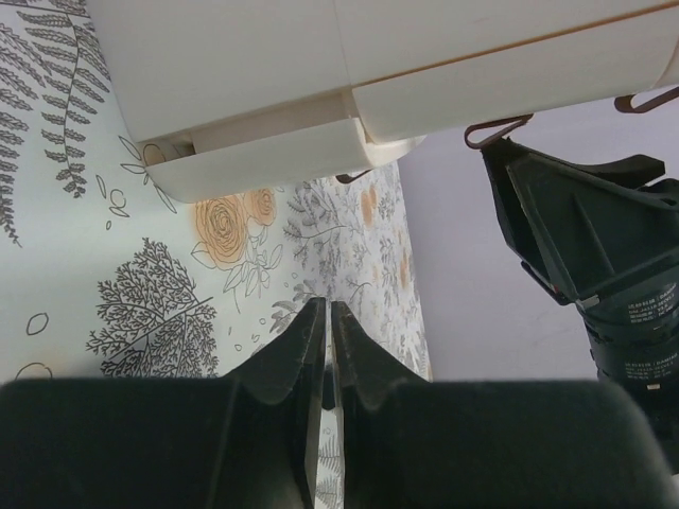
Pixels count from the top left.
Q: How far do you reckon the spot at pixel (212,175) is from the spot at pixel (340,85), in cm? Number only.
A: 5.7
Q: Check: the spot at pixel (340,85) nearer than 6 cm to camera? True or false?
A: false
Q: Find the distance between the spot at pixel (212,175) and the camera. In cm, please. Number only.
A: 14.5
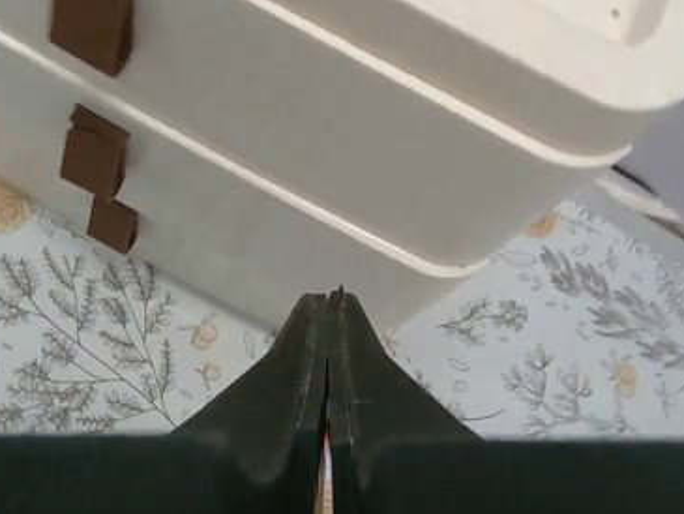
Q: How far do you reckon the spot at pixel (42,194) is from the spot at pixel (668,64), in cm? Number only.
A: 29.0
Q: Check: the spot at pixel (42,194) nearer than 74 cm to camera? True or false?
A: true
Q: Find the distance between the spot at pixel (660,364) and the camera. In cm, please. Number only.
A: 42.8
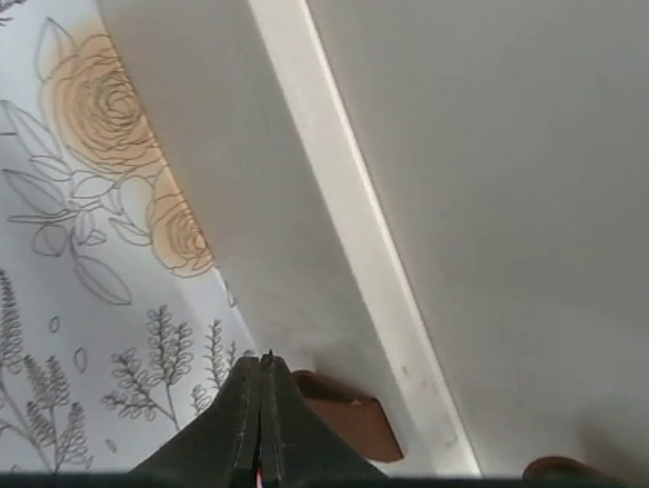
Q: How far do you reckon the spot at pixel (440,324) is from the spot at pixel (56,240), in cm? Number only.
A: 10.5
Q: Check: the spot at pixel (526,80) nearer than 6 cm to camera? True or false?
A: false
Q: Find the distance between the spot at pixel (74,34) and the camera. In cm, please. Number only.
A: 15.9
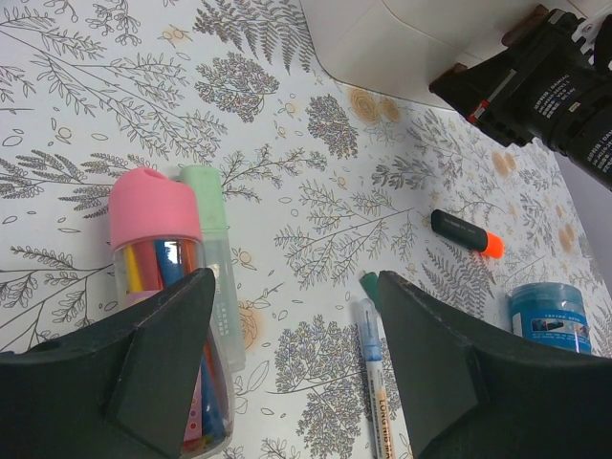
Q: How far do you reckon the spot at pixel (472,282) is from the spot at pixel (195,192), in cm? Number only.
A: 30.4
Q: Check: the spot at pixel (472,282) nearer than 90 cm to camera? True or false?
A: true
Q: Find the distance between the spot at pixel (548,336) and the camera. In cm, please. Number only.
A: 35.4
